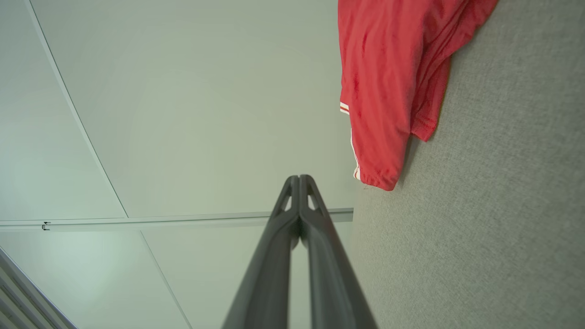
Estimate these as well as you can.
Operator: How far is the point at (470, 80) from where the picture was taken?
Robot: 14.0 centimeters
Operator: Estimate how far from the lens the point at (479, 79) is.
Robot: 13.4 centimeters
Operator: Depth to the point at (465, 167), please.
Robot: 15.2 centimeters
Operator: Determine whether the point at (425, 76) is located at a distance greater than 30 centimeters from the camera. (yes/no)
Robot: no
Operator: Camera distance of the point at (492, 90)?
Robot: 12.7 centimeters
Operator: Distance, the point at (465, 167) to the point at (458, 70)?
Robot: 6.5 centimeters
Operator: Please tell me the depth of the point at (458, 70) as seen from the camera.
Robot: 14.8 centimeters
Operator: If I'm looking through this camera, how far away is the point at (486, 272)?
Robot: 14.5 centimeters
